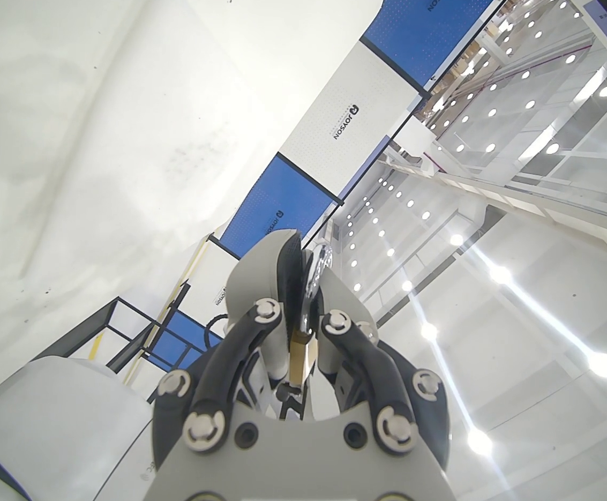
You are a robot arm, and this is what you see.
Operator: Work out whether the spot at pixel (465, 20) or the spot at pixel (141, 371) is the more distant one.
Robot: The spot at pixel (141, 371).
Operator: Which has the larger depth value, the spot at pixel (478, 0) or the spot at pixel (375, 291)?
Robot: The spot at pixel (375, 291).
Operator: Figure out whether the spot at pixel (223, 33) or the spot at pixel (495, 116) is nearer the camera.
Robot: The spot at pixel (223, 33).
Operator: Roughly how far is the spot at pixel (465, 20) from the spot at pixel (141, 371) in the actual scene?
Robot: Around 861 centimeters.
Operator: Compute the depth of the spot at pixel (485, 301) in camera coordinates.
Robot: Around 611 centimeters.
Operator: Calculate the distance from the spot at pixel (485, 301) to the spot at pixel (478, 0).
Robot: Around 597 centimeters.
